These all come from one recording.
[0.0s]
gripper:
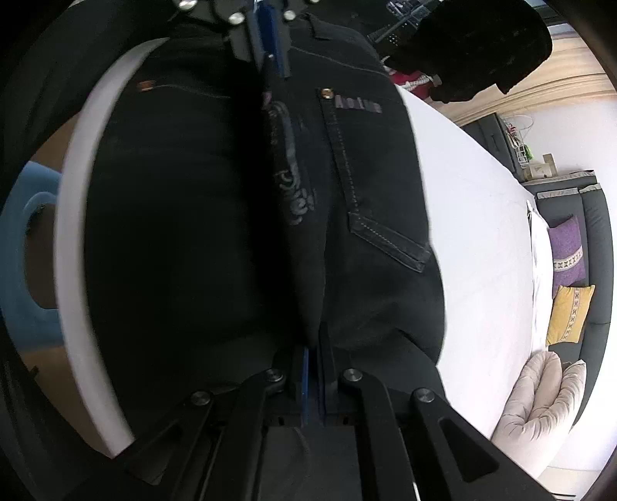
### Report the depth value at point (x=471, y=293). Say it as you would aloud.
thirty-five centimetres

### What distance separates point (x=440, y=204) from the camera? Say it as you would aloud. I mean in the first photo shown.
thirty-one centimetres

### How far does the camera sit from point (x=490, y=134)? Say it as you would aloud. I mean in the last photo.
ninety-nine centimetres

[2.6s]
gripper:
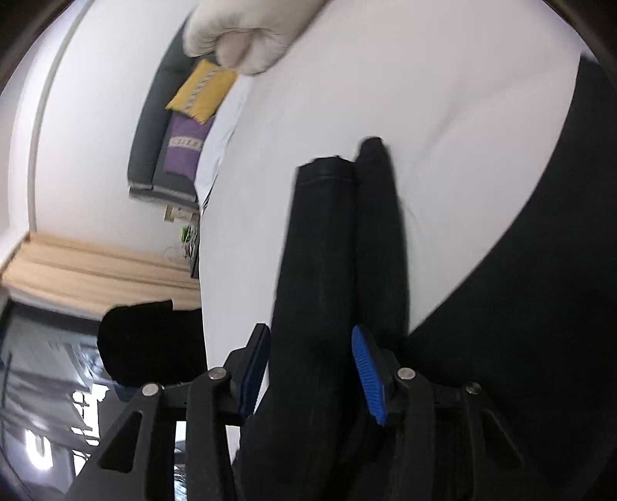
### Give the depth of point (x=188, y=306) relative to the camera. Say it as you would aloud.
one hundred fifty centimetres

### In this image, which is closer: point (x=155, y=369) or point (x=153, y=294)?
point (x=155, y=369)

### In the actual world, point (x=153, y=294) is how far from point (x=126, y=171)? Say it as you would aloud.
ninety-three centimetres

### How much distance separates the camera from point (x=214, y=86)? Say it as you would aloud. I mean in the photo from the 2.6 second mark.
ninety-seven centimetres

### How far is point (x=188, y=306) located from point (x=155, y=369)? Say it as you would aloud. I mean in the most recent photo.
fifty-eight centimetres

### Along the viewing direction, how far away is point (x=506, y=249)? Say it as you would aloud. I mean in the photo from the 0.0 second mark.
forty-eight centimetres

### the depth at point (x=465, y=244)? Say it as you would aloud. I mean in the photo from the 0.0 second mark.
thirty-four centimetres

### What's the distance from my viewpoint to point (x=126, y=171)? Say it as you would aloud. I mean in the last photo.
one hundred twenty-three centimetres

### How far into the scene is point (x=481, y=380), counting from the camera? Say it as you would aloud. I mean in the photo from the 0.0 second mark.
forty centimetres

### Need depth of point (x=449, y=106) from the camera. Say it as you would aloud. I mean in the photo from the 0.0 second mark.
one hundred six centimetres

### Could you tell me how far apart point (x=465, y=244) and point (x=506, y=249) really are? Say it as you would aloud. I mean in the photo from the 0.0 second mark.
thirty-one centimetres

